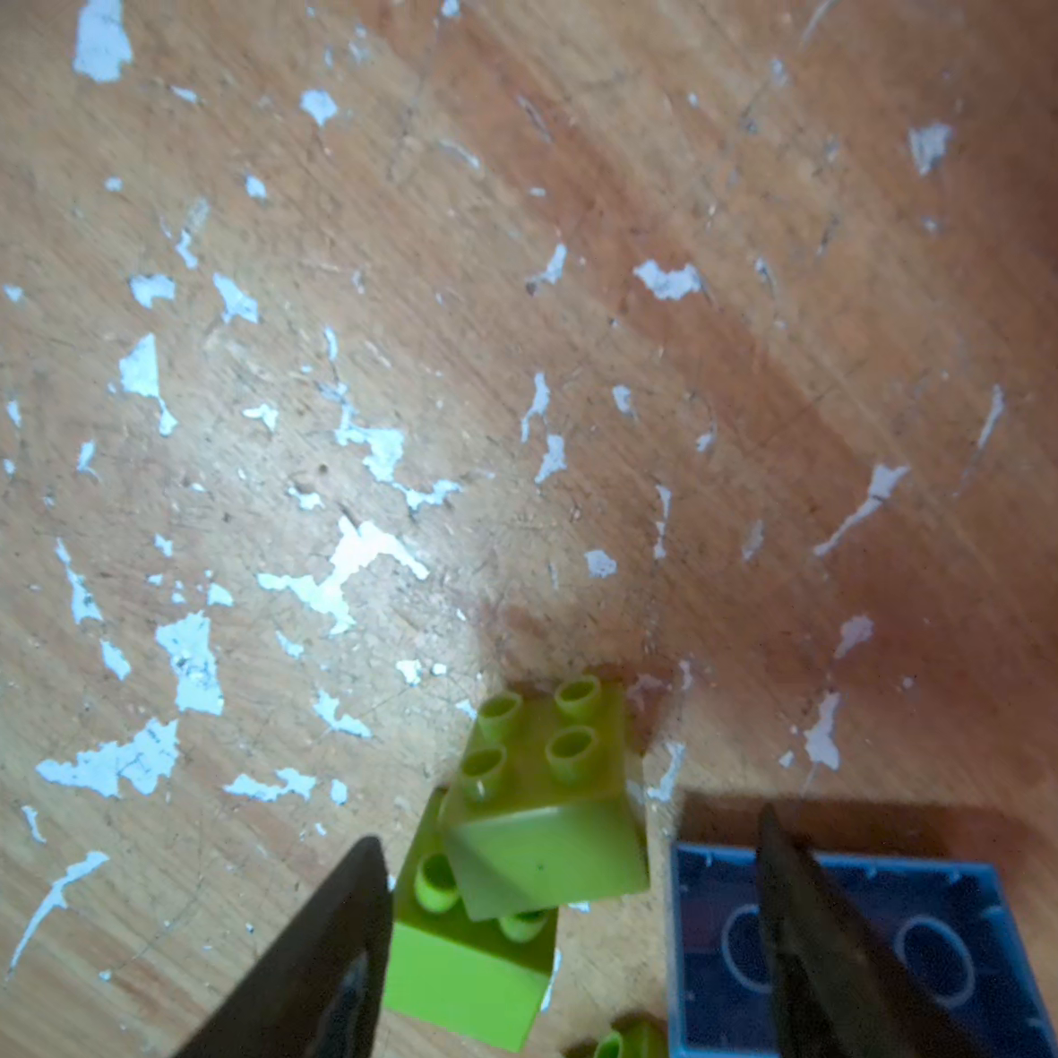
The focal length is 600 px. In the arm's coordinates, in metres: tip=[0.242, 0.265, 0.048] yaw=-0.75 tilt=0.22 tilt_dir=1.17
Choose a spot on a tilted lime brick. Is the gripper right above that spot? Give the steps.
Tilted lime brick: pixel (541, 837)
Going straight down, the gripper lands at: (578, 847)
Error right in the picture ≈ -0.006 m
Error up in the picture ≈ 0.002 m
Picture right, in the arm's axes = (cos(yaw), sin(yaw)) = (cos(-0.75), sin(-0.75)) = (0.732, -0.682)
Picture up, in the arm's axes = (-sin(yaw), cos(yaw)) = (0.682, 0.732)
Move = error right * picture right + error up * picture up = -0.006 * (0.732, -0.682) + 0.002 * (0.682, 0.732) = (-0.003, 0.006) m
Target = tip + move = (0.242, 0.265) + (-0.003, 0.006) = (0.239, 0.271) m
Length of the move = sqrt((-0.003)^2 + 0.006^2) = 0.007 m
Lined up (within 0.02 m)? 0.007 < 0.02, so yes
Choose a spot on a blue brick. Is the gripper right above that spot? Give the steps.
Blue brick: pixel (708, 931)
Going straight down, the gripper lands at: (578, 847)
Error right in the picture ≈ 0.025 m
Error up in the picture ≈ -0.026 m
Picture right, in the arm's axes = (cos(yaw), sin(yaw)) = (cos(-0.75), sin(-0.75)) = (0.732, -0.682)
Picture up, in the arm's axes = (-sin(yaw), cos(yaw)) = (0.682, 0.732)
Move = error right * picture right + error up * picture up = 0.025 * (0.732, -0.682) + (-0.026) * (0.682, 0.732) = (0.001, -0.036) m
Target = tip + move = (0.242, 0.265) + (0.001, -0.036) = (0.243, 0.229) m
Length of the move = sqrt(0.001^2 + (-0.036)^2) = 0.036 m
Lined up (within 0.02 m)? 0.036 >= 0.02, so no
